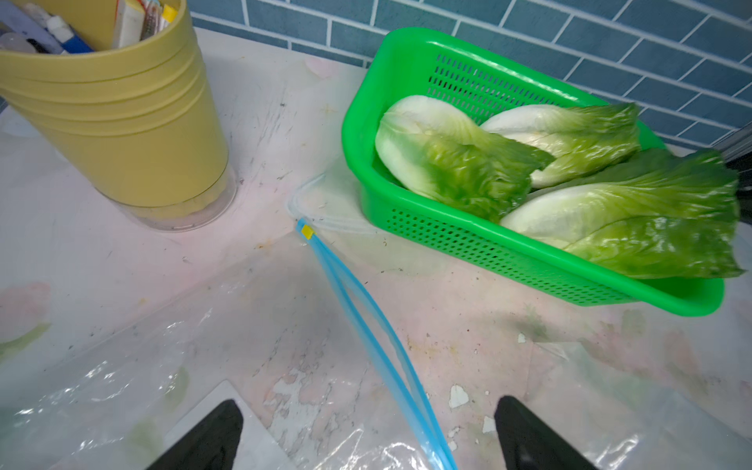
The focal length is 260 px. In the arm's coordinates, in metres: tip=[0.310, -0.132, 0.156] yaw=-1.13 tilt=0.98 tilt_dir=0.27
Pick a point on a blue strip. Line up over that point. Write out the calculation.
Blue strip: pixel (413, 404)
Spot straight below the gripper: (327, 401)
Error right in the picture ≈ 0.077 m
Error up in the picture ≈ -0.002 m
Picture right, in the arm's axes = (cos(yaw), sin(yaw)) = (cos(-1.13), sin(-1.13)) = (0.427, -0.904)
Picture up, in the arm's axes = (-sin(yaw), cos(yaw)) = (0.904, 0.427)
Move = error right × picture right + error up × picture up = 0.077 × (0.427, -0.904) + (-0.002) × (0.904, 0.427) = (0.031, -0.070) m
New position = tip + move = (0.310, -0.132) + (0.031, -0.070) = (0.341, -0.202) m
Length of the move = √(0.031² + (-0.070)²) = 0.077 m
Lined up to begin with (within 0.02 m)? 0.077 ≥ 0.02, so no
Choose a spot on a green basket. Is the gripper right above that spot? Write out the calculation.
Green basket: pixel (424, 62)
Spot straight below the gripper: (327, 401)
Error right in the picture ≈ 0.090 m
Error up in the picture ≈ 0.349 m
Picture right, in the arm's axes = (cos(yaw), sin(yaw)) = (cos(-1.13), sin(-1.13)) = (0.427, -0.904)
Picture up, in the arm's axes = (-sin(yaw), cos(yaw)) = (0.904, 0.427)
Move = error right × picture right + error up × picture up = 0.090 × (0.427, -0.904) + 0.349 × (0.904, 0.427) = (0.354, 0.068) m
New position = tip + move = (0.310, -0.132) + (0.354, 0.068) = (0.664, -0.064) m
Length of the move = √(0.354² + 0.068²) = 0.360 m
Lined up (within 0.02 m)? 0.360 ≥ 0.02, so no
